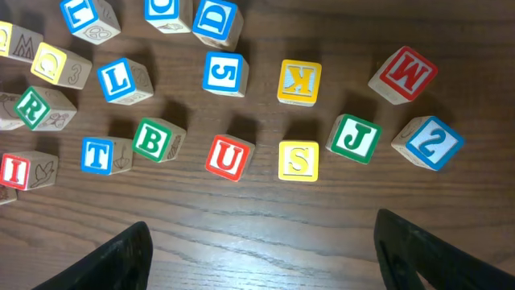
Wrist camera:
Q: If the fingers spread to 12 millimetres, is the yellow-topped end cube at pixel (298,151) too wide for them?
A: yes
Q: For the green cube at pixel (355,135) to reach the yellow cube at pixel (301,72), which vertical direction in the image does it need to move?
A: up
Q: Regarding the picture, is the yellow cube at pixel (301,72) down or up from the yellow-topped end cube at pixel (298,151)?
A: up
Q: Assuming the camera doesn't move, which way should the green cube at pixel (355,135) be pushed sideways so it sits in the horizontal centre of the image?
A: left
